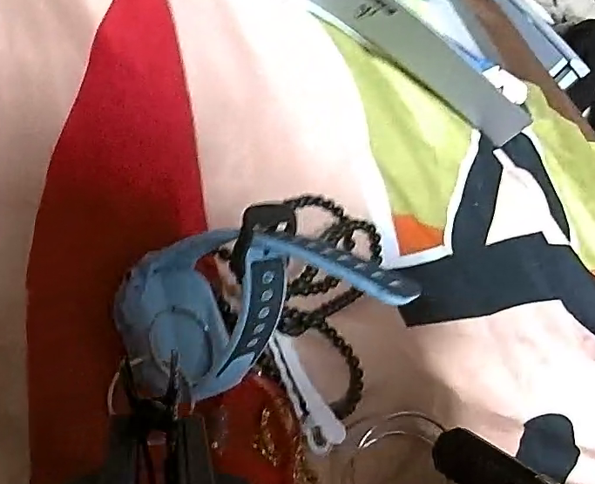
The blue watch at column 178, row 325 appears at a camera distance of 18.3cm.
In the real scene, pixel column 11, row 126 and pixel column 273, row 197 are separated by 12.7cm, point to point.
A straight line from pixel column 427, row 260 to the blue watch at column 178, row 325 would be 17.1cm long.
From the lens, pixel column 159, row 170 is about 20.7cm away.
The camera's distance to pixel column 11, row 126 comes out to 15.7cm.
Pixel column 207, row 4 appears at a camera distance of 23.2cm.
Between pixel column 571, row 422 and pixel column 257, row 40, the object deeper in the scene is pixel column 571, row 422.
distance from pixel column 159, row 170 to pixel column 207, row 4 is roughly 8.8cm
